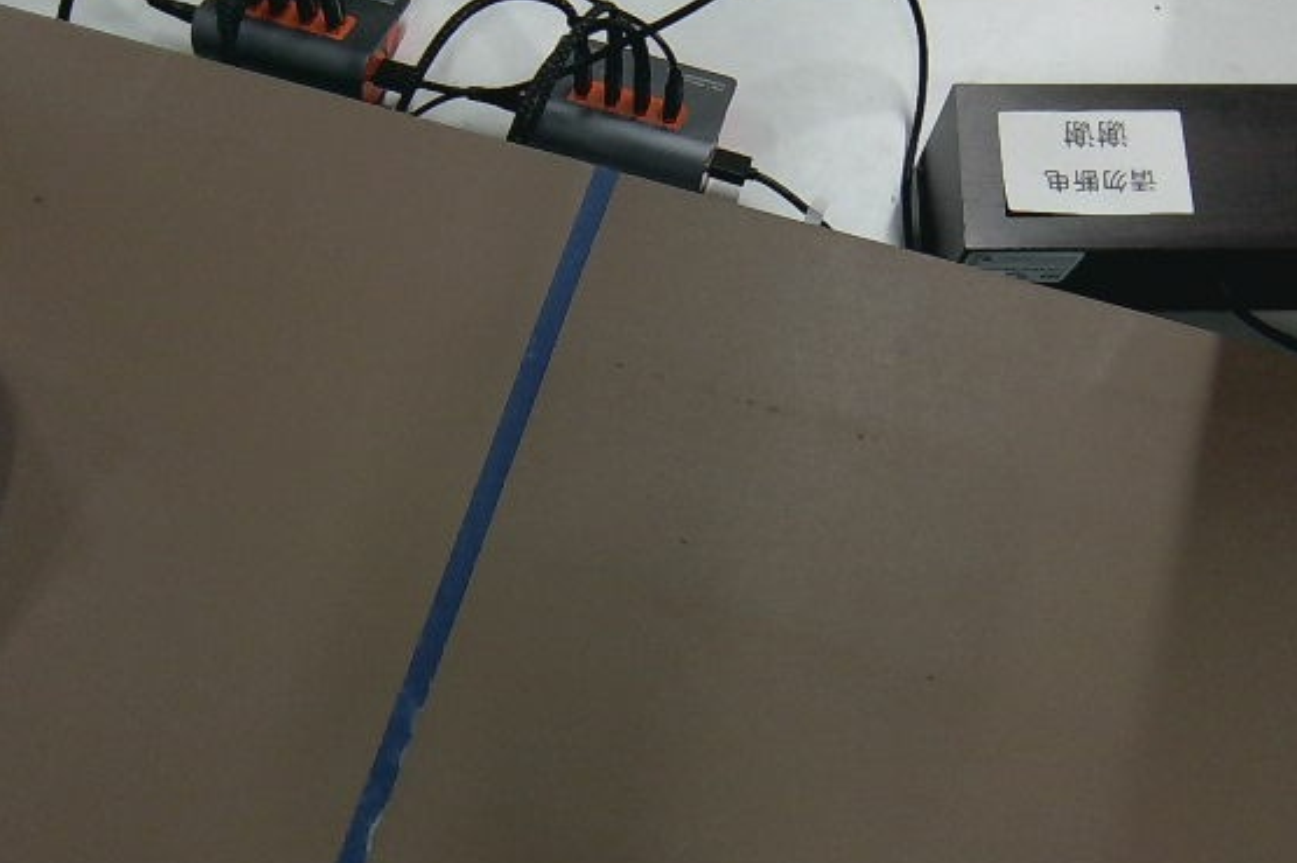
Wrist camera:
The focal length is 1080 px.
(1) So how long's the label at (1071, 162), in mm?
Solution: 79 millimetres
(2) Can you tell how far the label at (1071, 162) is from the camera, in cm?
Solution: 47.0 centimetres
